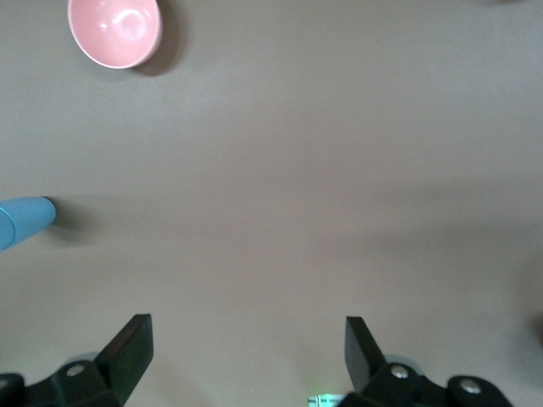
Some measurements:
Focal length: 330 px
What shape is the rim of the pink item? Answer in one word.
Round
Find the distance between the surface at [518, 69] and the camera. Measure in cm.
Approx. 48.8 cm
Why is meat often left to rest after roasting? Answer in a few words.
So it keeps its juices
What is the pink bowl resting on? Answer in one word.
Table
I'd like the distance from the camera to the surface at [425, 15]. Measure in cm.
Approx. 48.0 cm
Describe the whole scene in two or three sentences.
A pink bowl and a light blue object, possibly a cup, sit on a plain greyish surface near the top and left of the view. Two black gripper fingers with silver screws reach in from the bottom, and a small bright teal item shows at the bottom edge. The middle of the surface is empty apart from soft shadows.
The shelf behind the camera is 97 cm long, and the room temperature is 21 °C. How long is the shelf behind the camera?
The shelf behind the camera is 97 cm long.
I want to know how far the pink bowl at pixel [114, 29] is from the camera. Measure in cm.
Approx. 50.7 cm
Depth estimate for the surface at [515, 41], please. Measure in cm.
Approx. 48.0 cm
